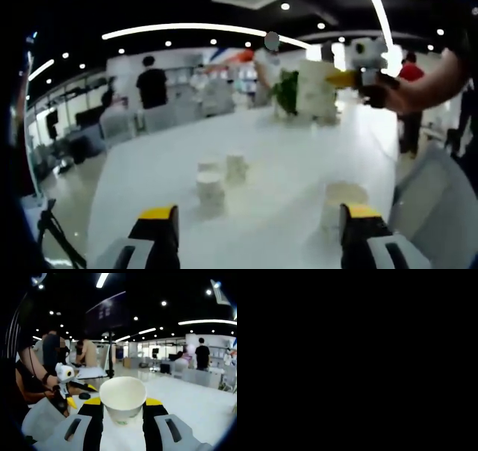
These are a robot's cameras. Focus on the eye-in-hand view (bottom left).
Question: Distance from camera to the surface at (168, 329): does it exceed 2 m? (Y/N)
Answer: Y.

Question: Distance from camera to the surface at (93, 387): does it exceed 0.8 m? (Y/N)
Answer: N.

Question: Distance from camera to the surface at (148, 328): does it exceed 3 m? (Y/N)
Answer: Y.

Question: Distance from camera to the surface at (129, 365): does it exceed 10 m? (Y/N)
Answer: N.

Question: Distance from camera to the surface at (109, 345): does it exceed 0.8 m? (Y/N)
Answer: N.

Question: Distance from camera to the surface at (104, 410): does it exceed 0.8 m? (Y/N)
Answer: N.

